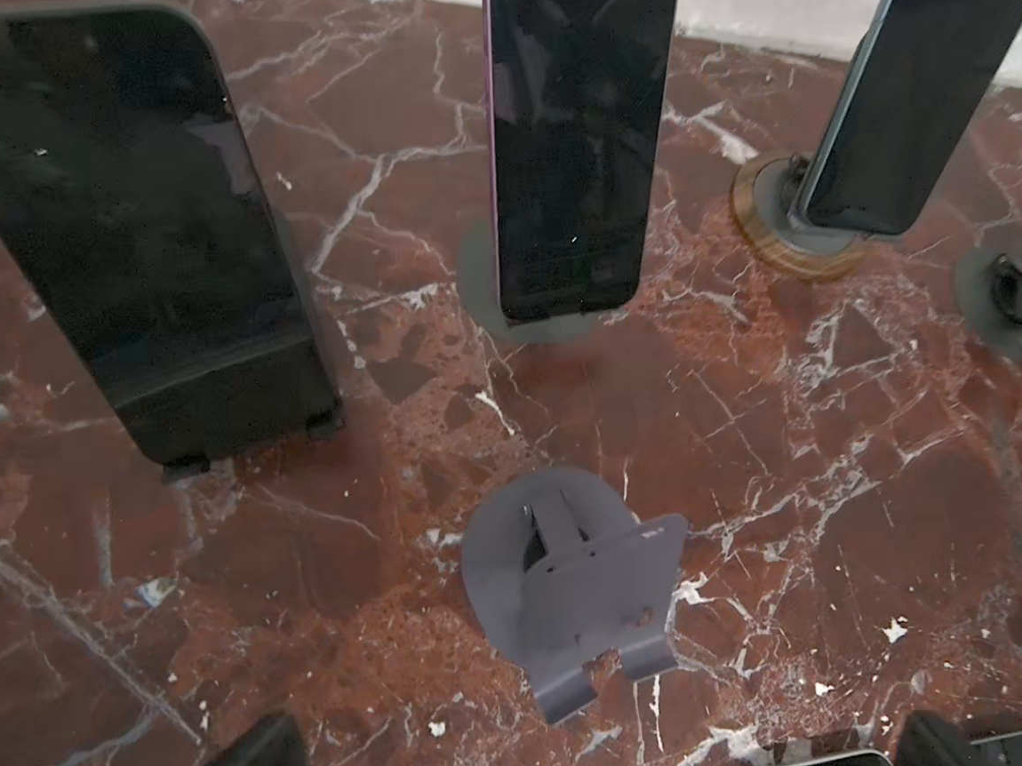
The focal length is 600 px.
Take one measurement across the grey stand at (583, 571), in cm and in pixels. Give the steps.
Physical size: about 9.8 cm
Edge pixels: (536, 472), (635, 681)
Size in the image = sqrt((635 - 536)^2 + (681 - 472)^2) = 231 px
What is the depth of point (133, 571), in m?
0.240
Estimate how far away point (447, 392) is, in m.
0.297
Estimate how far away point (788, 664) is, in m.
0.279
